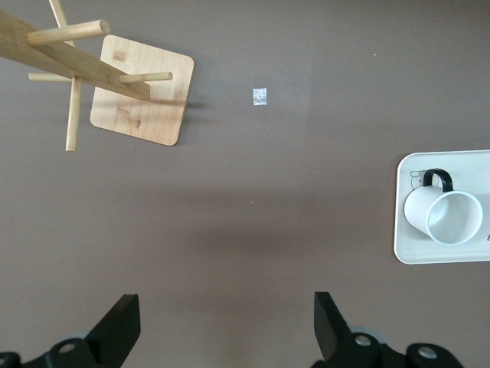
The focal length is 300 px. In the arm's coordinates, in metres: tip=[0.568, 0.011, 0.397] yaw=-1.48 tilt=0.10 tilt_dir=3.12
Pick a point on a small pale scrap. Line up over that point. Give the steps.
Small pale scrap: pixel (259, 92)
Where the gripper would land: (244, 179)
Offset right in the image ≈ 0.030 m
Offset up in the image ≈ 0.159 m
Image right, in the arm's axes = (cos(yaw), sin(yaw)) = (cos(-1.48), sin(-1.48)) = (0.091, -0.996)
Image up, in the arm's axes = (-sin(yaw), cos(yaw)) = (0.996, 0.091)
Move = offset right × image right + offset up × image up = 0.030 × (0.091, -0.996) + 0.159 × (0.996, 0.091) = (0.161, -0.015) m
Goal = tip + move = (0.568, 0.011) + (0.161, -0.015) = (0.729, -0.004) m
Length of the move = √(0.161² + (-0.015)²) = 0.162 m
Lined up before moving (within 0.02 m)? 0.162 ≥ 0.02, so no
